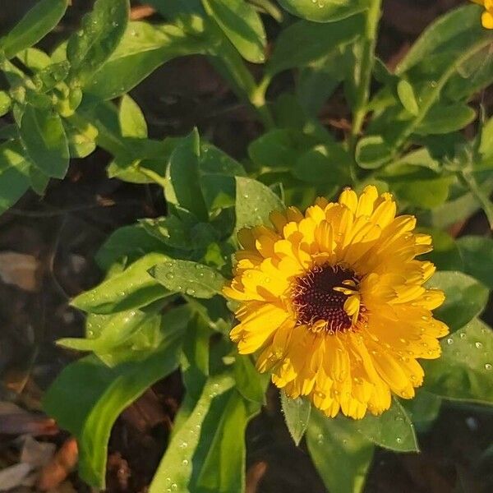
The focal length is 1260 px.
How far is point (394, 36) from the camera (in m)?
0.46
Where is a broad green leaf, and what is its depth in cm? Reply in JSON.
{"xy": [103, 400], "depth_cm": 39.7}
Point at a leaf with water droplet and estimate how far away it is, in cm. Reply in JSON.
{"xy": [189, 278], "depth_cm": 32.5}
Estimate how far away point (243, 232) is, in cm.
32.7
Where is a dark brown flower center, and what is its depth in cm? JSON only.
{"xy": [323, 297], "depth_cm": 32.5}
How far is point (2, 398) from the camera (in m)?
0.45
